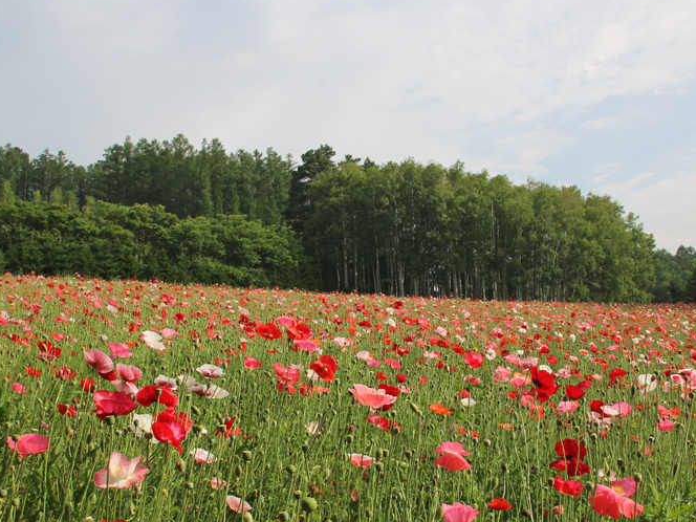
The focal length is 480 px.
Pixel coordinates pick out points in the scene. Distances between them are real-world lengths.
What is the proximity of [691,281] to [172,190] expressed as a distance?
57123 millimetres

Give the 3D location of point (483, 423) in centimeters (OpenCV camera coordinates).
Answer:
(79, 95, 277)

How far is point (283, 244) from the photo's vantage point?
38.0 m

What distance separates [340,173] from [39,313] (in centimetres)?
3483

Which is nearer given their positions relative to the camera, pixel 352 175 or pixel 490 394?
pixel 490 394

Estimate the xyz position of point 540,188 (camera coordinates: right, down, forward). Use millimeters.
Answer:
(15070, -5705, 37324)

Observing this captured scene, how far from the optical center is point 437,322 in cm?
614

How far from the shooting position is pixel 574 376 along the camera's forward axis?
422cm

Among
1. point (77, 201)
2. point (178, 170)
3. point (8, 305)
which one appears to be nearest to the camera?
point (8, 305)

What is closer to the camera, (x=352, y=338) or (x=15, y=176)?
(x=352, y=338)

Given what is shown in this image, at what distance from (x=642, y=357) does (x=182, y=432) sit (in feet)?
13.4

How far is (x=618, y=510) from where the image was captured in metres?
1.18

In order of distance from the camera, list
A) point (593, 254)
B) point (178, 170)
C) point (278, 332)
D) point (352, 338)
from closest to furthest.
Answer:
point (278, 332), point (352, 338), point (593, 254), point (178, 170)

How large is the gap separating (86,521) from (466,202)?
3490 centimetres

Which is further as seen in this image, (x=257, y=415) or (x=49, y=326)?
(x=49, y=326)

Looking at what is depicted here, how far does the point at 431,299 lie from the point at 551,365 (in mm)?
9596

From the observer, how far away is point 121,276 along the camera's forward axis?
3126 cm

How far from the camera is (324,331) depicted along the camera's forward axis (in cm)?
471

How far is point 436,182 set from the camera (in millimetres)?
35777

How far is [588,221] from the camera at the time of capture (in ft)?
133

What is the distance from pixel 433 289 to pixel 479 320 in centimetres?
3476

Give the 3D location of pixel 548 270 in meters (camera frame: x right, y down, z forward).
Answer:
(14.72, 0.72, 34.93)

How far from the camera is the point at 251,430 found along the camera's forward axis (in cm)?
229
